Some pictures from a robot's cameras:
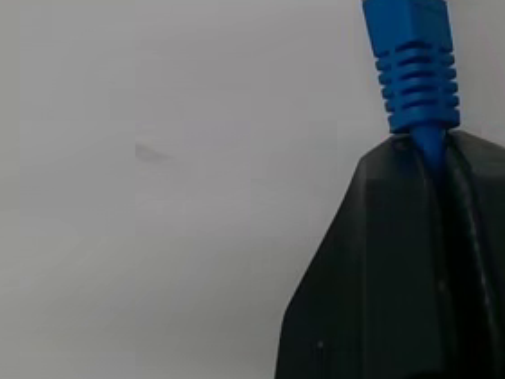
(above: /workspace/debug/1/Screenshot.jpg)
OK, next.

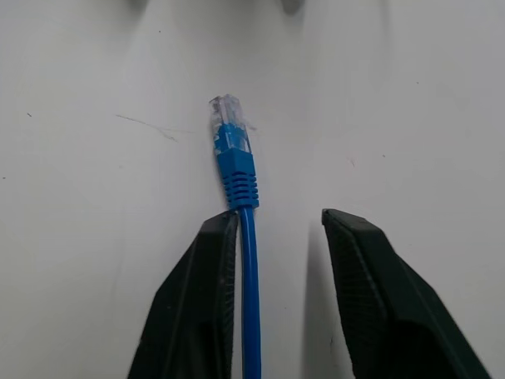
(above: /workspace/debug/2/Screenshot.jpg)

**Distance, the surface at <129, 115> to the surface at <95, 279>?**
6.0cm

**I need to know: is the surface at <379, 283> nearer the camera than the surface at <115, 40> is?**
yes

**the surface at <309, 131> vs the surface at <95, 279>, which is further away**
The surface at <309, 131>, I'd say.

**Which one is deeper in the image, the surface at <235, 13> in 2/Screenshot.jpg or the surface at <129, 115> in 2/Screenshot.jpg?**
The more distant is the surface at <235, 13> in 2/Screenshot.jpg.

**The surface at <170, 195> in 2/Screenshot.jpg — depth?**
It's roughly 11.5cm from the lens.

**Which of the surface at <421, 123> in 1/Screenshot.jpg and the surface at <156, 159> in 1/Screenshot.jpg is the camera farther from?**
The surface at <156, 159> in 1/Screenshot.jpg is more distant.

